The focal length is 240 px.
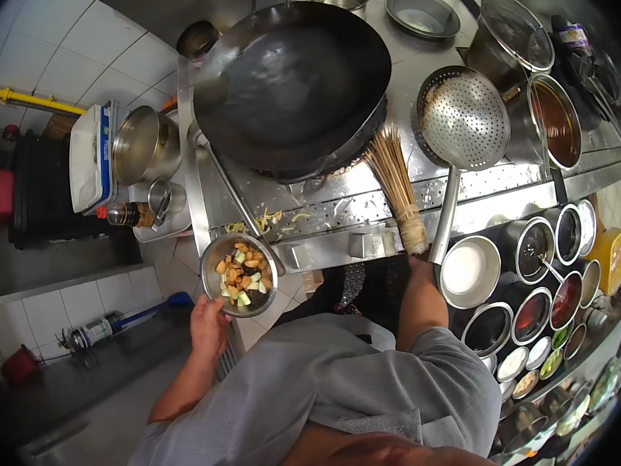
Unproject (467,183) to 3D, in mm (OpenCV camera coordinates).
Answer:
(417, -123, 520)

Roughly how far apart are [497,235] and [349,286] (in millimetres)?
898

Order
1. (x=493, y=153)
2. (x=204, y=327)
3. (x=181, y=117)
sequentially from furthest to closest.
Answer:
(x=181, y=117), (x=493, y=153), (x=204, y=327)

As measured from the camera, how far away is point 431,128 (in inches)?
18.57

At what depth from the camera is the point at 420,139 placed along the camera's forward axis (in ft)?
1.74

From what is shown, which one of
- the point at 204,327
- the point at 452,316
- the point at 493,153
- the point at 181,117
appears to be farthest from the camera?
the point at 181,117

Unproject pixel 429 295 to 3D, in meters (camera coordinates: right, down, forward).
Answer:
(0.259, 0.138, 0.461)

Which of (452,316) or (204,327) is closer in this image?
(204,327)

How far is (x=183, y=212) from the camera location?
2.379 feet

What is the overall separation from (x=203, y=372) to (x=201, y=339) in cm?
6.5

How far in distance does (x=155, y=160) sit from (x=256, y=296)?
535 mm

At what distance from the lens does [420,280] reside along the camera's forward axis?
504mm

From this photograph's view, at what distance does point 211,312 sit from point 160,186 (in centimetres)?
55.5

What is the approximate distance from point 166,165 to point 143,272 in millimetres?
1237

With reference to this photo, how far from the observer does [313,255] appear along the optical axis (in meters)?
0.57

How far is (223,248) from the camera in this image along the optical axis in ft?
1.47

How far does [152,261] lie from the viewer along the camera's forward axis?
1586 millimetres

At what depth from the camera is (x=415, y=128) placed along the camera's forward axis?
0.52m

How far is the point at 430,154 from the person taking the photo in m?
0.53

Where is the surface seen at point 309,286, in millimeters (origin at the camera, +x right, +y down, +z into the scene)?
(-7, 310, 1361)

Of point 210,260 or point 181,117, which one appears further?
point 181,117

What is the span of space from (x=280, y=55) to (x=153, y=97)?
2.896 ft
